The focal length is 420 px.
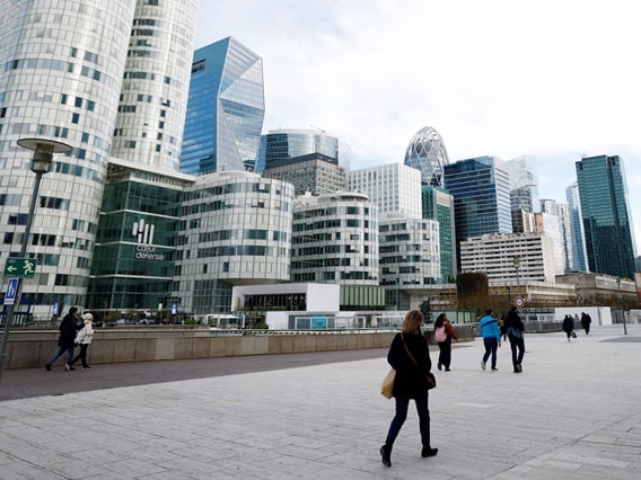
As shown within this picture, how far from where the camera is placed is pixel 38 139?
341 inches

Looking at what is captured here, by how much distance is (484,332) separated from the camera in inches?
584

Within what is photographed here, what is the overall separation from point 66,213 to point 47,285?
12222 mm

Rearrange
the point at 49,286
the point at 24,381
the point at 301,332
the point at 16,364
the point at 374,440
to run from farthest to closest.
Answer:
the point at 49,286 > the point at 301,332 > the point at 16,364 > the point at 24,381 > the point at 374,440

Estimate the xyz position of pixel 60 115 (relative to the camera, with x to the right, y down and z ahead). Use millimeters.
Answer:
(-43351, -20785, 71464)

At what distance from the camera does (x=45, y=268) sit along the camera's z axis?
68978 mm

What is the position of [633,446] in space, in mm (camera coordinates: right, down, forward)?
(4036, 2670, 5317)

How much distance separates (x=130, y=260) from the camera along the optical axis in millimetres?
79809

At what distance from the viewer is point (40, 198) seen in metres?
70.3

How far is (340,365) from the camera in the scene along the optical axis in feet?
55.5

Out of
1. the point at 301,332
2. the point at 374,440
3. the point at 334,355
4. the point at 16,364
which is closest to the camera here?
the point at 374,440

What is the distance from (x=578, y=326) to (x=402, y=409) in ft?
196

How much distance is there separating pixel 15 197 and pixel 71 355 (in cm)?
6829

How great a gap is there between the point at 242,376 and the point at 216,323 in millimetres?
50071

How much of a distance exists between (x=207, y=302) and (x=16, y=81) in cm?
4877

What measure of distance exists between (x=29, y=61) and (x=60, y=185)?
2155 cm

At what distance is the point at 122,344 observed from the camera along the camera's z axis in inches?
705

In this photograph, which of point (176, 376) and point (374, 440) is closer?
point (374, 440)

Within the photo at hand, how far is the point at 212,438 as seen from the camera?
6.13m

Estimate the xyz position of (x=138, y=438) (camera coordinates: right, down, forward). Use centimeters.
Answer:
(-263, 288, 616)

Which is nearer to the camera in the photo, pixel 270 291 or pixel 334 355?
pixel 334 355

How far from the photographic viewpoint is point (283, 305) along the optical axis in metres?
72.0

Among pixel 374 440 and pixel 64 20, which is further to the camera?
pixel 64 20
